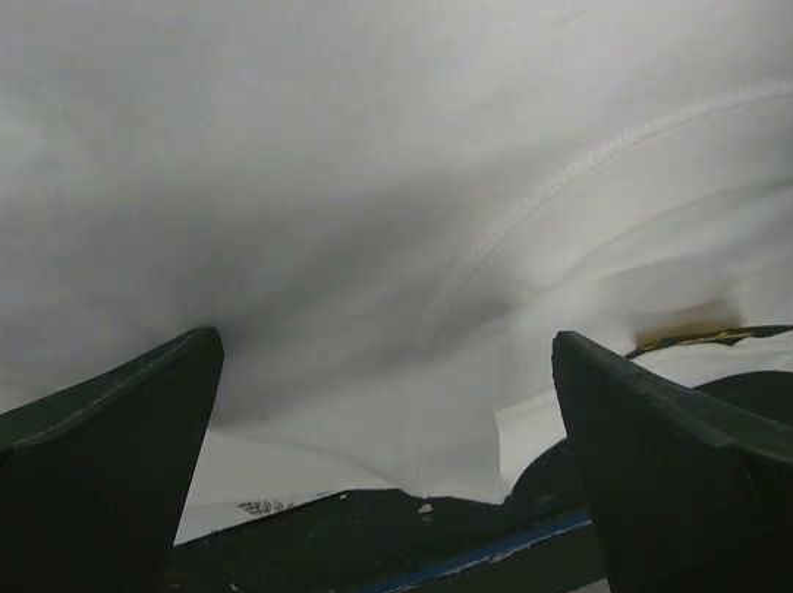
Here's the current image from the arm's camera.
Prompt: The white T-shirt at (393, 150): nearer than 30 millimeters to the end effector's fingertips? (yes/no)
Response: no

